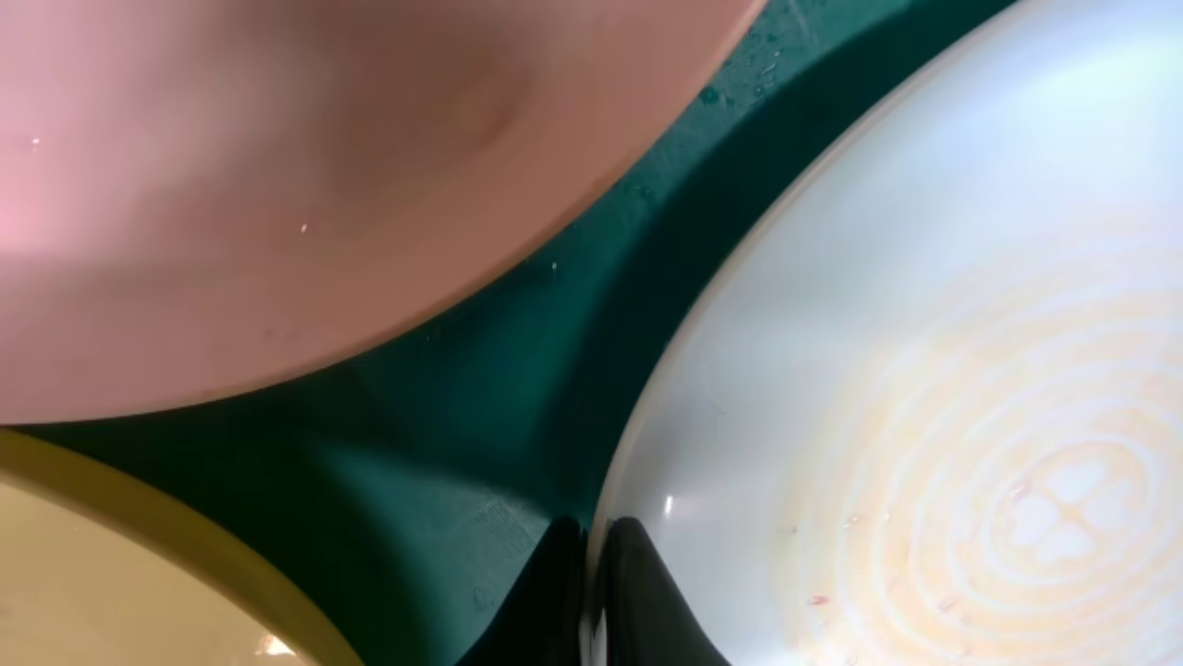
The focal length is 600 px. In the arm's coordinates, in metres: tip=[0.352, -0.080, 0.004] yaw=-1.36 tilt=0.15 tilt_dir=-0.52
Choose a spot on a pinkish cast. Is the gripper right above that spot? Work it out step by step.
Pinkish cast: at (333, 167)
Spot straight below the gripper: (584, 515)
Error right in the picture ~ -0.034 m
Error up in the picture ~ 0.058 m
Picture right, in the arm's axes = (cos(yaw), sin(yaw)) = (cos(-1.36), sin(-1.36)) = (0.209, -0.978)
Picture up, in the arm's axes = (-sin(yaw), cos(yaw)) = (0.978, 0.209)
Move = error right * picture right + error up * picture up = -0.034 * (0.209, -0.978) + 0.058 * (0.978, 0.209) = (0.050, 0.045) m
New position = tip + move = (0.352, -0.080) + (0.050, 0.045) = (0.402, -0.035) m
Length of the move = sqrt(0.050**2 + 0.045**2) = 0.067 m
Lined up (within 0.02 m)? 0.067 >= 0.02, so no
